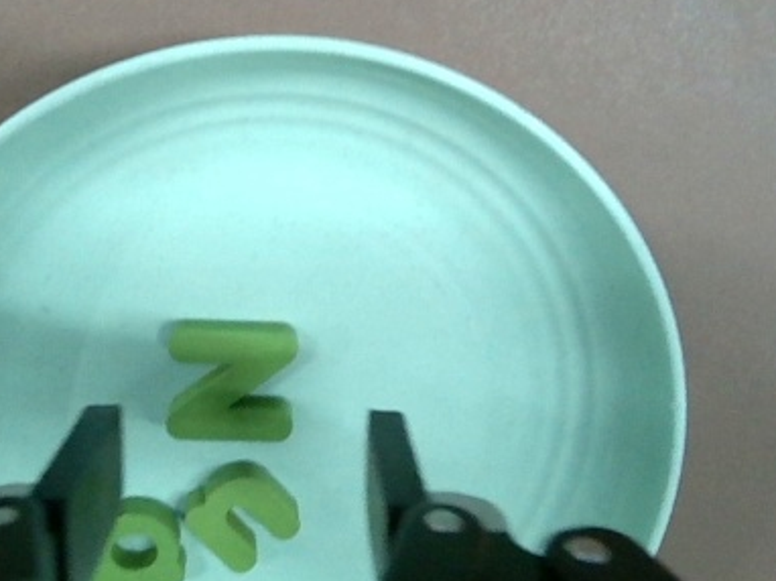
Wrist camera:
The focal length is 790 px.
- Which side edge of the image, right or left, would the green letter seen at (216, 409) reach first if pushed sideways along the shortest route out?
- Left.
- Would the centre of the photo get closer to the green letter if the green letter were nudged slightly leftward?
- No.
